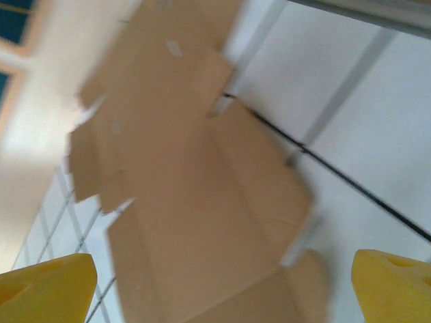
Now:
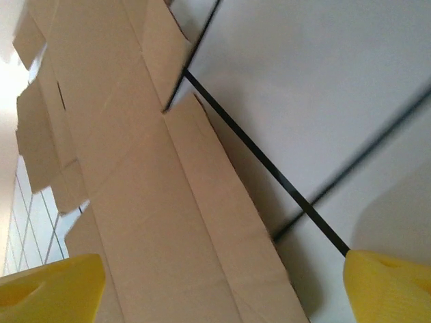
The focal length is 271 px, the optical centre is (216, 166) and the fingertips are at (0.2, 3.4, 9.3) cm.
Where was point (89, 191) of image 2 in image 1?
[133, 192]
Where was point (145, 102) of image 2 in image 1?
[195, 115]
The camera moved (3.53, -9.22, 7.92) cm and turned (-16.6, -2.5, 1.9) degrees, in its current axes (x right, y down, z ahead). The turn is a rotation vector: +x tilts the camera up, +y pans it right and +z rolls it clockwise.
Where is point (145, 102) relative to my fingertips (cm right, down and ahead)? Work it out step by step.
Match in image 1: (195, 115)
Lens distortion: small
With the camera's turn undone = (195, 115) rotated by (16.6, 2.5, -1.9) degrees = (202, 27)
Parallax in y = 27 − 102 = -75 px
Pixels from centre = 27 − 166 = -139 px
Depth = (focal length × move down − pixels from centre × move ahead) / parallax = (271 × (-9.22) − (-139) × 7.92) / (-75) = (-2498.62 − (-1100.88)) / (-75) = -1397.74 / (-75) = 18.6 cm
Right of the camera = (x − centre x) × depth / focal length = (145 − 216) × 18.6 / 271 = -4.9 cm
Down from the camera = (y − centre y) × depth / focal length = (102 − 166) × 18.6 / 271 = -4.4 cm
Offset = (right, down, depth) − fingertips = (-4.9, -4.4, 18.6) − (0.2, 3.4, 9.3) = (-5.1, -7.8, 9.3) cm
Would closing now pinch that exact spot? no
